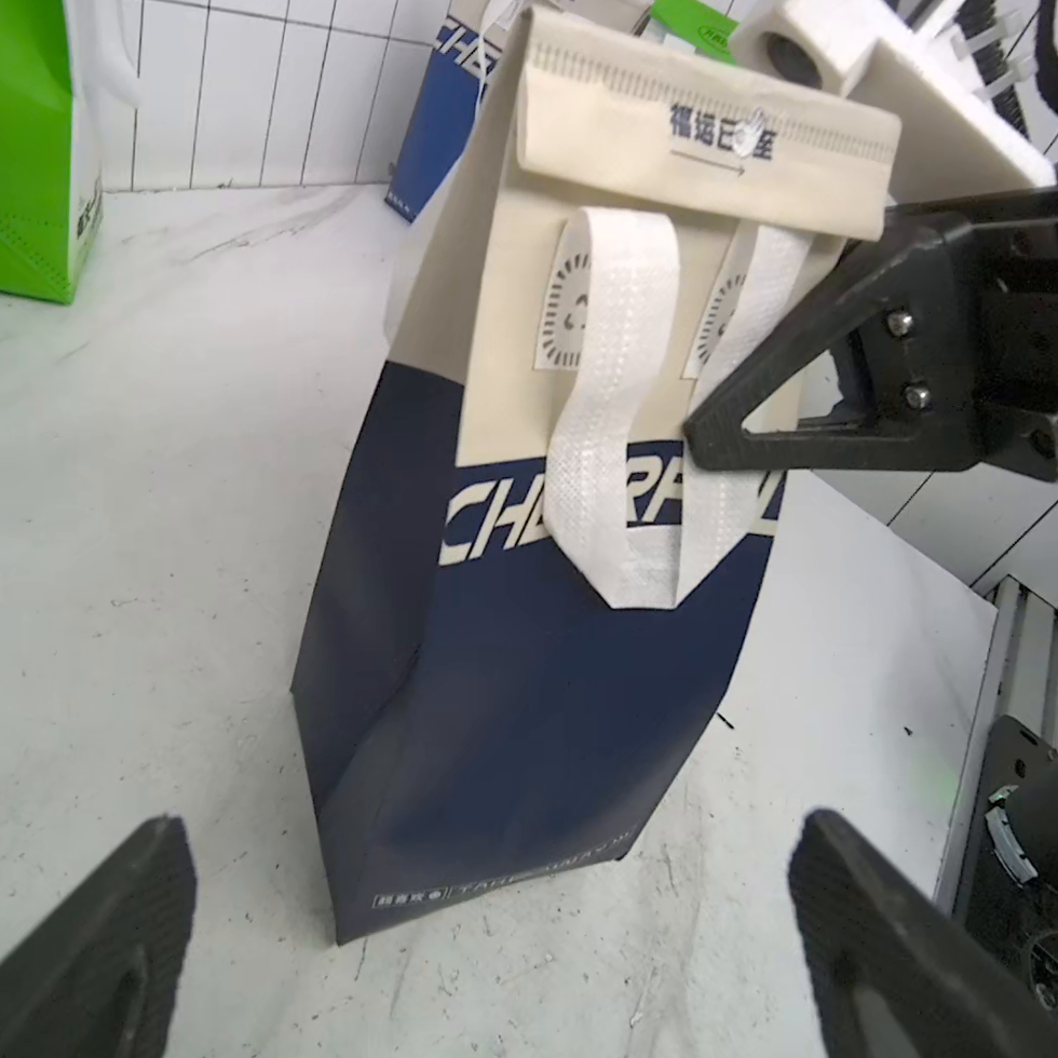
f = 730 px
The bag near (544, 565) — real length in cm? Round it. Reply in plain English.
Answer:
I make the bag near (544, 565) about 25 cm.
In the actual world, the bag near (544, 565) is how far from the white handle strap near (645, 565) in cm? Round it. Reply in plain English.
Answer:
roughly 3 cm
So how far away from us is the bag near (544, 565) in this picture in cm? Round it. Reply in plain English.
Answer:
Looks like 19 cm.
